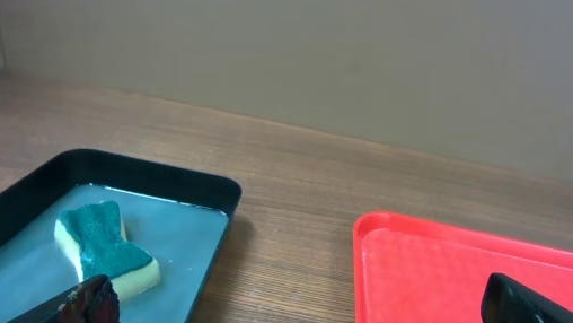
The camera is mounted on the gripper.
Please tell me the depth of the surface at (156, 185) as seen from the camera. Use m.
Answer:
Looks like 0.389 m.
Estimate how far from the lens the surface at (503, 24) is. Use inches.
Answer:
Estimated at 19.4 in.
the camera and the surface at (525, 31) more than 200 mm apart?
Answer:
Yes.
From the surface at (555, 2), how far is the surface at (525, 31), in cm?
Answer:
Best guess: 4.6 cm.
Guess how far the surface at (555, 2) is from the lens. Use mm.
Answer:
470 mm, roughly.
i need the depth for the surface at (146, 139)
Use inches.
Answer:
Approximately 19.8 in.
